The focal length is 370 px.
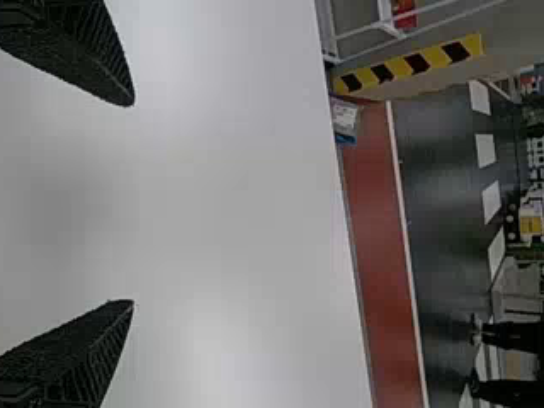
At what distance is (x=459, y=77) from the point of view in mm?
2187

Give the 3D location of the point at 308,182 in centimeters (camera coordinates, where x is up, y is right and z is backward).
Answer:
(2.6, 4.5, -45.4)

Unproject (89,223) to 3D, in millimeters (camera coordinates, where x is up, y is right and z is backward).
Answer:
(-13, -123, -251)

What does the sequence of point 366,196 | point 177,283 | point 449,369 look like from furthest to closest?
point 449,369 → point 366,196 → point 177,283

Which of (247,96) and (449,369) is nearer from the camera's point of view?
(247,96)

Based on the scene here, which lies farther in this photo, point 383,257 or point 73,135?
point 383,257

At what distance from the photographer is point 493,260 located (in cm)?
632.7

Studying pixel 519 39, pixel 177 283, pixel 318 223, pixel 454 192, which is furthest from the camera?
pixel 454 192

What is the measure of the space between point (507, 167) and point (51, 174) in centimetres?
1002.1

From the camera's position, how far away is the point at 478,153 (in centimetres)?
587.5

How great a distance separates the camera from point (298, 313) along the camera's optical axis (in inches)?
16.49

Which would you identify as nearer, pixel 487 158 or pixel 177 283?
pixel 177 283

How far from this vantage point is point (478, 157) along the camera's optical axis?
230.66 inches

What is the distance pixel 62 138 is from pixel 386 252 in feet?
8.606

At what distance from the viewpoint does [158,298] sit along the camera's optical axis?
0.946 feet

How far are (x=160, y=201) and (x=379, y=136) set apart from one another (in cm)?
263.2

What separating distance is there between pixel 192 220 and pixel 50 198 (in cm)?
11.1

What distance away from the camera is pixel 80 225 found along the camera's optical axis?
0.808ft

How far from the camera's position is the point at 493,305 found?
18.686ft

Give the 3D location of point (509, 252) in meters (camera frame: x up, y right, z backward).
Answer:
(-0.994, 4.863, -7.364)

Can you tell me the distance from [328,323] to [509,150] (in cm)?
1052.5

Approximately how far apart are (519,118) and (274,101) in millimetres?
13772

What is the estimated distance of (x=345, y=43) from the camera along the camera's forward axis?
2054 millimetres
